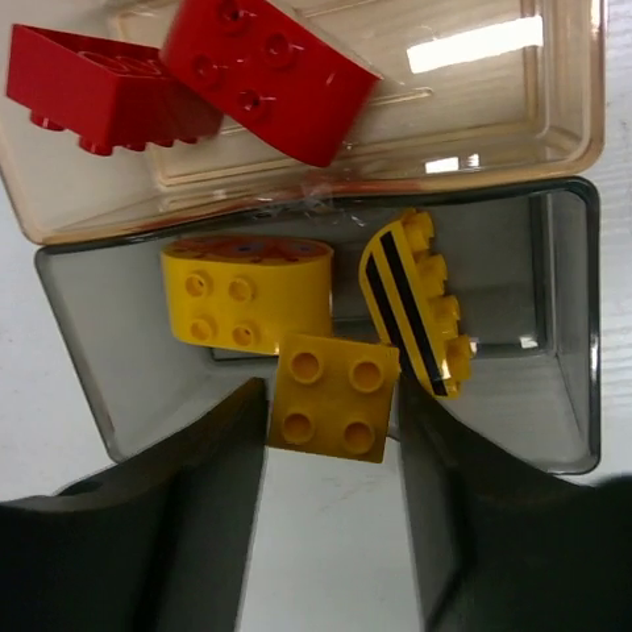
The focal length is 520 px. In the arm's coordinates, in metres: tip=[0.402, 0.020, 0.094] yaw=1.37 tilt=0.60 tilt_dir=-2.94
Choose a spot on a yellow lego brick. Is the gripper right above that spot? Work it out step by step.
Yellow lego brick: at (335, 387)
Spot straight below the gripper: (332, 387)
Gap right in the image ≈ 0.005 m
Gap up in the image ≈ 0.006 m
Image right, in the arm's axes = (cos(yaw), sin(yaw)) = (cos(1.37), sin(1.37)) = (0.199, 0.980)
Image up, in the arm's axes = (-sin(yaw), cos(yaw)) = (-0.980, 0.199)
Move = gap right × image right + gap up × image up = 0.005 × (0.199, 0.980) + 0.006 × (-0.980, 0.199) = (-0.005, 0.006) m
New position = tip + move = (0.402, 0.020) + (-0.005, 0.006) = (0.397, 0.026) m
Length of the move = √((-0.005)² + 0.006²) = 0.008 m
Lined up (within 0.02 m)? 0.008 < 0.02, so yes
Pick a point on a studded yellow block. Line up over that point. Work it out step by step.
Studded yellow block: at (402, 275)
Spot straight below the gripper: (332, 387)
Gap right in the image ≈ 0.015 m
Gap up in the image ≈ 0.027 m
Image right, in the arm's axes = (cos(yaw), sin(yaw)) = (cos(1.37), sin(1.37)) = (0.199, 0.980)
Image up, in the arm's axes = (-sin(yaw), cos(yaw)) = (-0.980, 0.199)
Move = gap right × image right + gap up × image up = 0.015 × (0.199, 0.980) + 0.027 × (-0.980, 0.199) = (-0.023, 0.020) m
New position = tip + move = (0.402, 0.020) + (-0.023, 0.020) = (0.379, 0.040) m
Length of the move = √((-0.023)² + 0.020²) = 0.030 m
Lined up already (within 0.02 m)? 0.030 ≥ 0.02, so no
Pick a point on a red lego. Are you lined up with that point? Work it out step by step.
Red lego: at (108, 91)
Spot straight below the gripper: (332, 387)
Gap right in the image ≈ -0.056 m
Gap up in the image ≈ 0.079 m
Image right, in the arm's axes = (cos(yaw), sin(yaw)) = (cos(1.37), sin(1.37)) = (0.199, 0.980)
Image up, in the arm's axes = (-sin(yaw), cos(yaw)) = (-0.980, 0.199)
Move = gap right × image right + gap up × image up = -0.056 × (0.199, 0.980) + 0.079 × (-0.980, 0.199) = (-0.089, -0.039) m
New position = tip + move = (0.402, 0.020) + (-0.089, -0.039) = (0.313, -0.019) m
Length of the move = √((-0.089)² + (-0.039)²) = 0.097 m
Lined up (within 0.02 m)? 0.097 ≥ 0.02, so no
